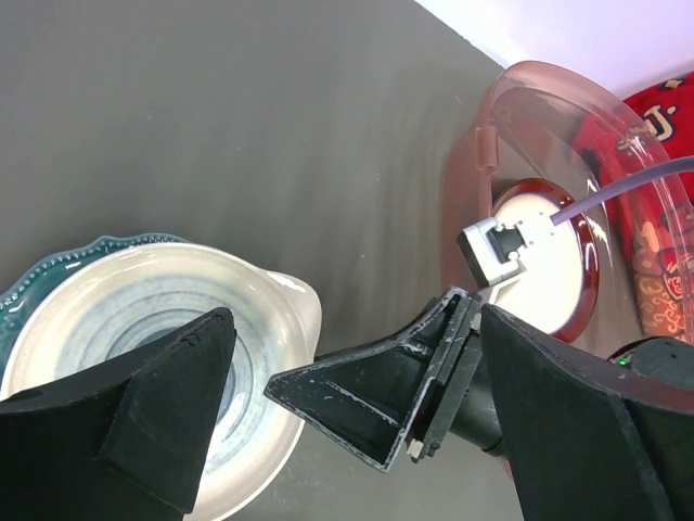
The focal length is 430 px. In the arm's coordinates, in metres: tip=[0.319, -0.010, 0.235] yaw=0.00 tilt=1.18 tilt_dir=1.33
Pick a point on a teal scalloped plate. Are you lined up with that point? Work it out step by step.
Teal scalloped plate: pixel (20, 301)
Where the gripper would land if it went straight down: (221, 343)
Gap right in the picture ≈ -0.129 m
Gap up in the picture ≈ 0.020 m
Picture right, in the arm's axes = (cos(yaw), sin(yaw)) = (cos(0.00), sin(0.00)) = (1.000, 0.000)
Picture up, in the arm's axes = (-sin(yaw), cos(yaw)) = (0.000, 1.000)
Move = gap right * picture right + gap up * picture up = -0.129 * (1.000, 0.000) + 0.020 * (0.000, 1.000) = (-0.129, 0.020) m
Target = tip + move = (0.319, -0.010) + (-0.129, 0.020) = (0.190, 0.010) m
Length of the move = sqrt((-0.129)^2 + 0.020^2) = 0.131 m
Lined up (within 0.02 m)? 0.131 >= 0.02, so no
